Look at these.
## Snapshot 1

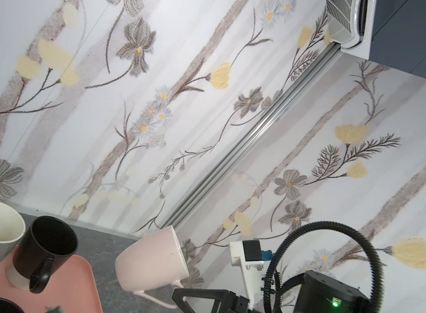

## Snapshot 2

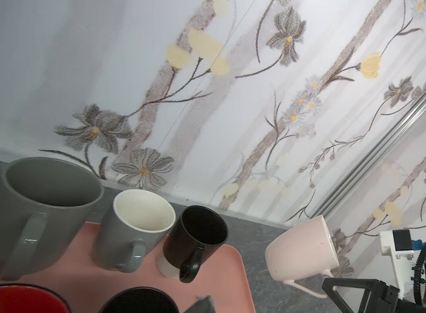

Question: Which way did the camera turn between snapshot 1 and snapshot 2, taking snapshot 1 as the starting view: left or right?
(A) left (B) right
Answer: A

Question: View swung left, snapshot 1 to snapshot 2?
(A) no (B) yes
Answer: B

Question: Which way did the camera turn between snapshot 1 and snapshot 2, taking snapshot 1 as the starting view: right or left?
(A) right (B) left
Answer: B

